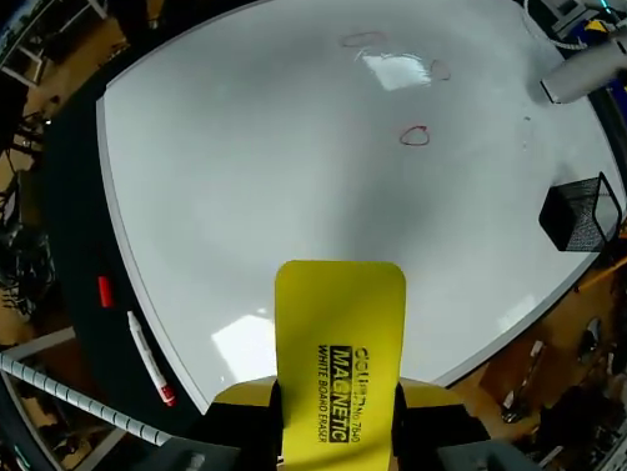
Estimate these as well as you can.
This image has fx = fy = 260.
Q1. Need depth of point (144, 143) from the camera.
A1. 0.262 metres

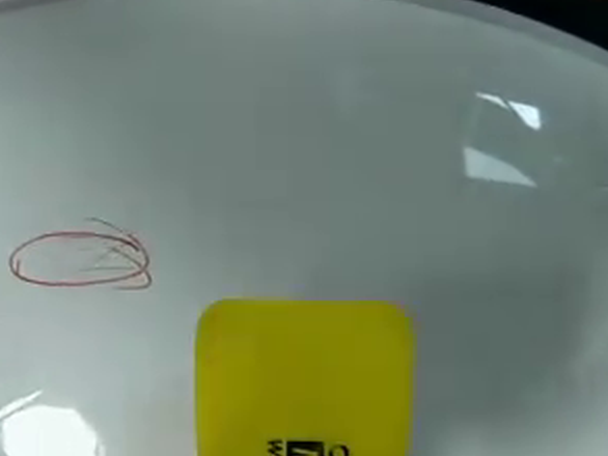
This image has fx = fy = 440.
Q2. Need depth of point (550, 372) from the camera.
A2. 0.164 metres

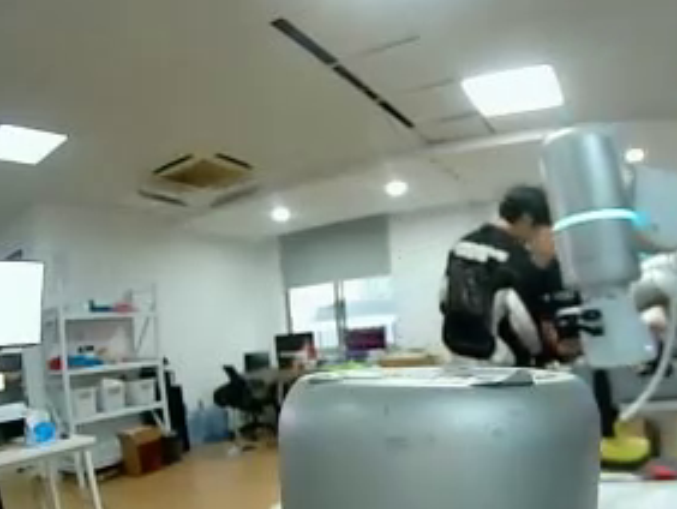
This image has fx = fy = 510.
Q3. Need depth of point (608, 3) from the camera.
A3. 2.186 metres

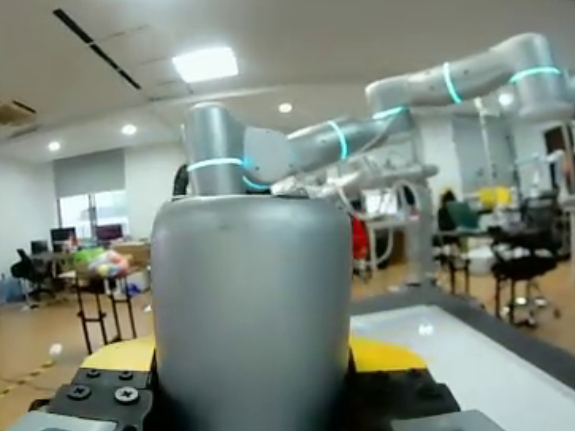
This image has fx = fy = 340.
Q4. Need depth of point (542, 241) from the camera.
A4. 1.961 metres

